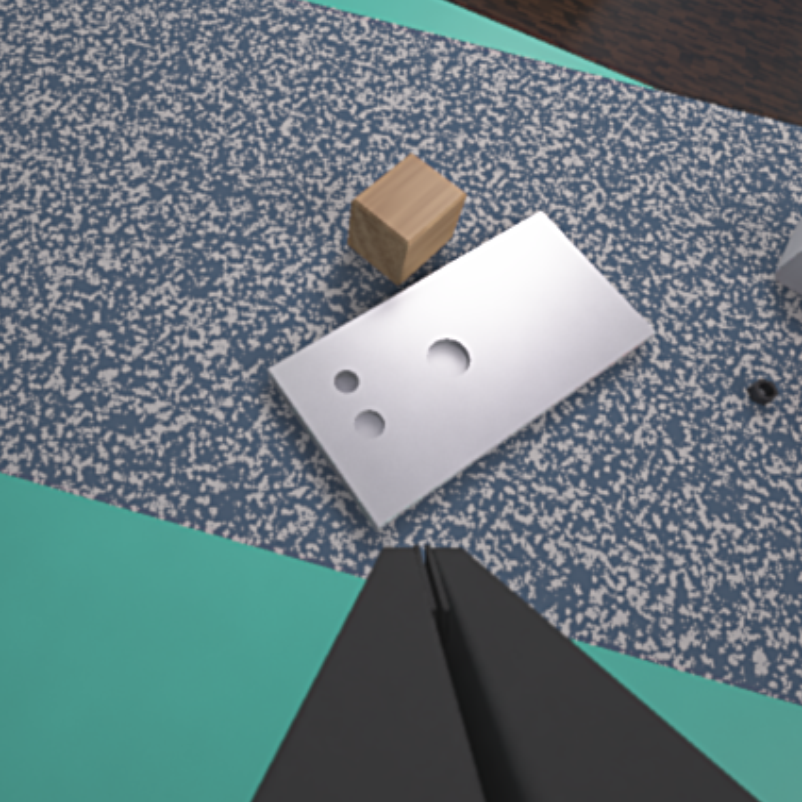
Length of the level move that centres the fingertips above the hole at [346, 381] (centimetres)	8.5
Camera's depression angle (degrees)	66
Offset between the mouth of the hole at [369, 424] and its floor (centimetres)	0.4
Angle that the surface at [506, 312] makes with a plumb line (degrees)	90
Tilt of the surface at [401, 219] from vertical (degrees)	89
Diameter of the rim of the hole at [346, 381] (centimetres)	1.0
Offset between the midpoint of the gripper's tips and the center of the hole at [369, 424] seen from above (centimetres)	6.7
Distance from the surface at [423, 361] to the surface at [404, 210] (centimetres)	6.3
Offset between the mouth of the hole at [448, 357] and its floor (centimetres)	0.5
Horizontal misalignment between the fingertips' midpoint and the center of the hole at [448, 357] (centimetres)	10.3
